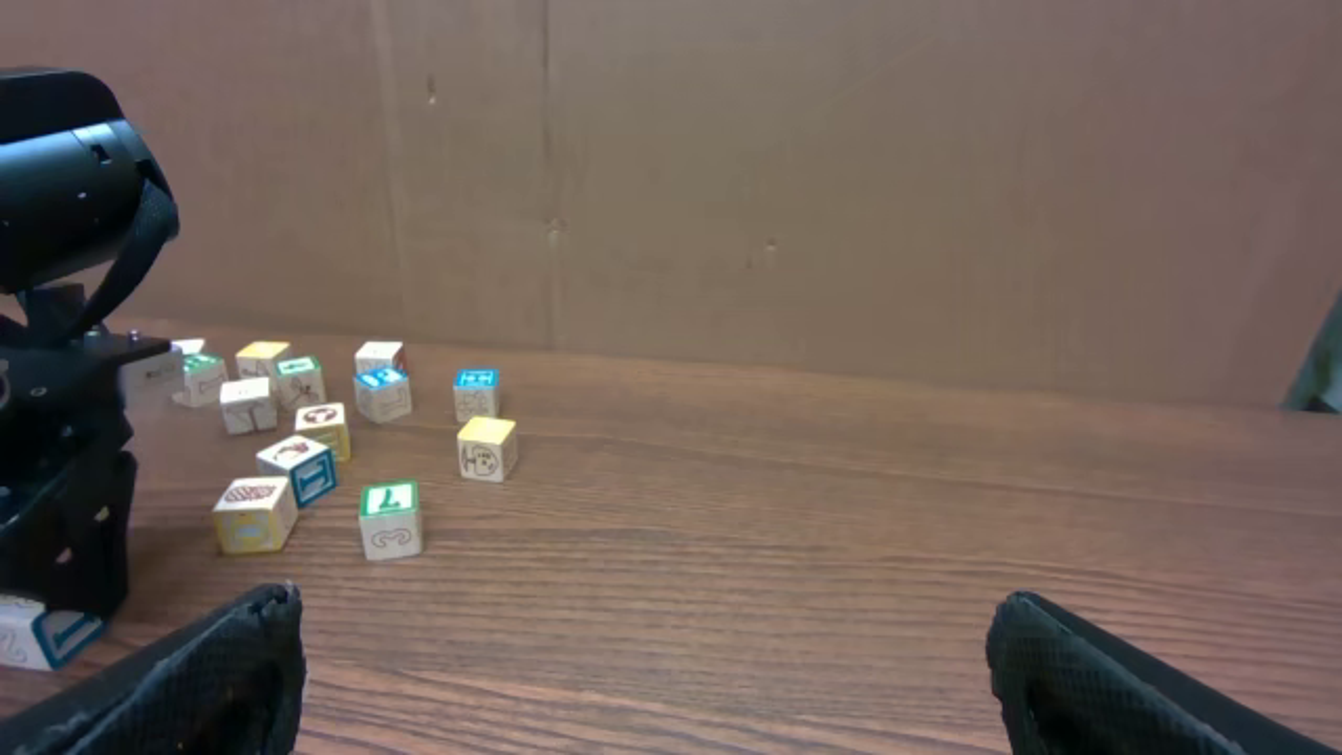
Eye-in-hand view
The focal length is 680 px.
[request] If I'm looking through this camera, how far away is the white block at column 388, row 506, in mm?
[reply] Approx. 370 mm
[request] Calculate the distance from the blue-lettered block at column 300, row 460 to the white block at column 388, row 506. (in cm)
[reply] Approx. 8.1 cm
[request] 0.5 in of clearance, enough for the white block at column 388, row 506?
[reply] No
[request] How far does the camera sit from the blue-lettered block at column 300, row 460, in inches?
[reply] Approx. 16.1 in
